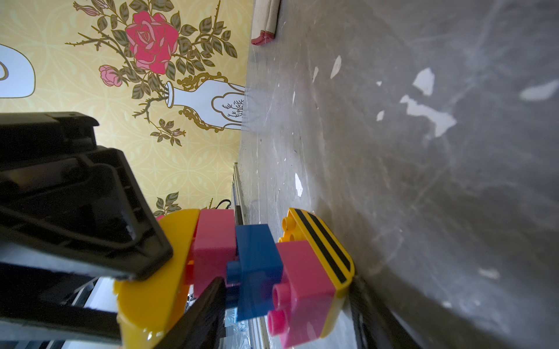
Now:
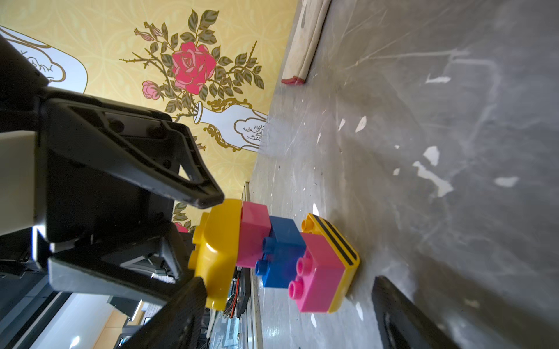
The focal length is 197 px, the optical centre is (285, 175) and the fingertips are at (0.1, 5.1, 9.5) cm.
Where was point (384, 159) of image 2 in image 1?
[364, 104]
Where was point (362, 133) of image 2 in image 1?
[338, 78]
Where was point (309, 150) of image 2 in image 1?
[286, 114]
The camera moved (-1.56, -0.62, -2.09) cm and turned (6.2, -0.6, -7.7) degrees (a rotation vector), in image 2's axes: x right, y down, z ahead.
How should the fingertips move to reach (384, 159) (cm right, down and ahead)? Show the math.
Same point in image 1: (364, 104)
Lens distortion: small, but non-square pixels can throw off triangulation
Depth by eye ≈ 10.5 cm
Right of the camera = (x - centre x) * depth / focal length = (384 - 285) * 10.5 / 197 = 5.3 cm
Down from the camera = (y - centre y) * depth / focal length = (159 - 175) * 10.5 / 197 = -0.9 cm
Offset = (right, down, depth) - fingertips = (5.3, -0.9, 10.5) - (0.1, 5.1, 9.5) = (5.2, -6.0, 1.0) cm
Is that point where the fingertips would close? no
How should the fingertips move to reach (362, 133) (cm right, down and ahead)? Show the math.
Same point in image 1: (338, 78)
Lens distortion: small, but non-square pixels can throw off triangulation
Depth by eye ≈ 12.4 cm
Right of the camera ≈ 4.8 cm
Down from the camera ≈ -2.4 cm
Offset = (right, down, depth) - fingertips = (4.8, -2.4, 12.4) - (0.1, 5.1, 9.5) = (4.7, -7.5, 2.9) cm
Is that point where the fingertips would close? no
